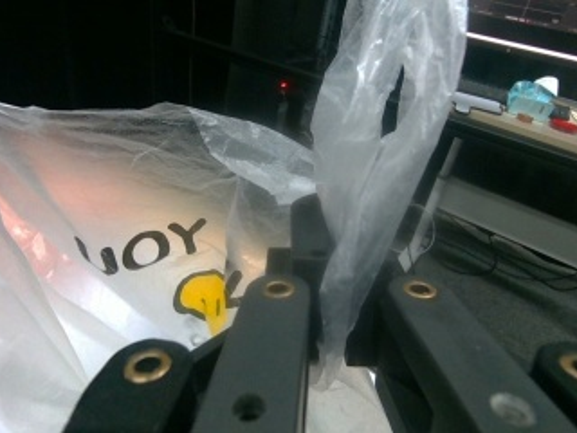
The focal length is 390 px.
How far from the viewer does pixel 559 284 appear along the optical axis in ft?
5.48

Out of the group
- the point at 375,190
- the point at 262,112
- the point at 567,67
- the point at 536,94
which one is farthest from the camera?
the point at 262,112

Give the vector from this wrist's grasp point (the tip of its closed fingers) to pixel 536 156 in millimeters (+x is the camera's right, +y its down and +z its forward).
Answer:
(536, -140, 738)

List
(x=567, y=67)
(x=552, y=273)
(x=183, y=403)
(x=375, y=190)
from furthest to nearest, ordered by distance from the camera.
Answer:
(x=552, y=273) > (x=567, y=67) > (x=375, y=190) > (x=183, y=403)

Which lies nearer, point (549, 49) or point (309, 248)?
point (309, 248)

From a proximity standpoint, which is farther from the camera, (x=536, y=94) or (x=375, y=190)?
(x=536, y=94)

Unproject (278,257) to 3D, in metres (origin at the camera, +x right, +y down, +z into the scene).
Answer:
(-0.002, 0.010, 0.093)

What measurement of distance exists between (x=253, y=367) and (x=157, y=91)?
1553 mm

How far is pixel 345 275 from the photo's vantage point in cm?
7.9

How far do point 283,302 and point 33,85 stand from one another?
4.920ft

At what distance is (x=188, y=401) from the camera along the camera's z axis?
0.06 meters

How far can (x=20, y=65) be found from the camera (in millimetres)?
1209

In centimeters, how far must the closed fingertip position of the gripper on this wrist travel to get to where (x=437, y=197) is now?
153.5

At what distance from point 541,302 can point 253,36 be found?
1.55 m

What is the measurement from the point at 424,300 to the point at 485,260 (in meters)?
1.90

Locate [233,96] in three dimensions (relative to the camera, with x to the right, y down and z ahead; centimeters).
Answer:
(-19.4, -42.4, 138.9)

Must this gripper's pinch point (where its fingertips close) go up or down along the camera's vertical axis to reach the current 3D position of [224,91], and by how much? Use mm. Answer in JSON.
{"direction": "up", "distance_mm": 440}

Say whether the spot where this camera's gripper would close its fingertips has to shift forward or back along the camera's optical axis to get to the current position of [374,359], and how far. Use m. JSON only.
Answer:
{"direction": "back", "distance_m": 0.030}

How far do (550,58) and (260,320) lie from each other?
1.48m

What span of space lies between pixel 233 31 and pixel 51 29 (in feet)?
1.88

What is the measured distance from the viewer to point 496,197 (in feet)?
4.81

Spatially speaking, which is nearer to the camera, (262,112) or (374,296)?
(374,296)

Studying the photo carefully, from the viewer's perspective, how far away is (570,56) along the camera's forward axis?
3.807ft

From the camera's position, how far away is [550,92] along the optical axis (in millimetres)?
1012

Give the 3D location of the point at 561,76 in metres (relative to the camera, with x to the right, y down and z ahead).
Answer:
(0.861, -0.441, 1.211)

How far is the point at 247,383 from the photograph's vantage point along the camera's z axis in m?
0.05

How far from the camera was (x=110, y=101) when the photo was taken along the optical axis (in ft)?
4.74
